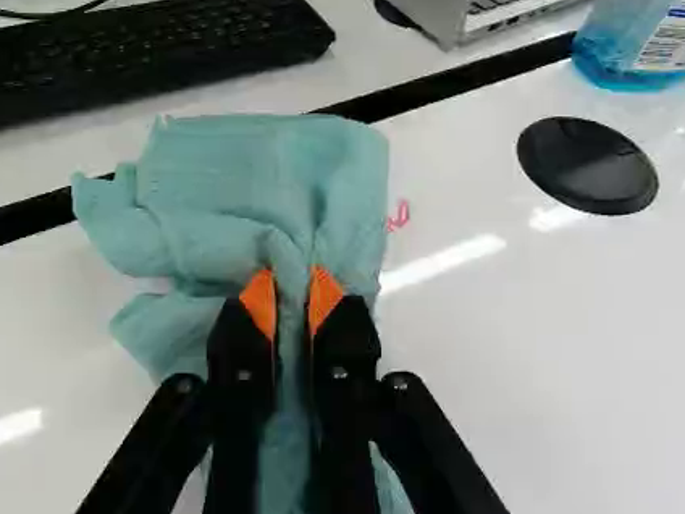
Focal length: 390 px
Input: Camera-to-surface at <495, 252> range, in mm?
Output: ~244mm
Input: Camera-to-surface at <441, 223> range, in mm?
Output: ~251mm
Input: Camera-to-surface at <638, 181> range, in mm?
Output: ~280mm
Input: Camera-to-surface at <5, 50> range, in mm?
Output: ~253mm
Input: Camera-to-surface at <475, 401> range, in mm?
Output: ~202mm
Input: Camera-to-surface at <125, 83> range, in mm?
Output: ~255mm
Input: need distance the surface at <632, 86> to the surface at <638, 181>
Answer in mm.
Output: ~102mm
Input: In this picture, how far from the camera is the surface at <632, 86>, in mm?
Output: ~325mm
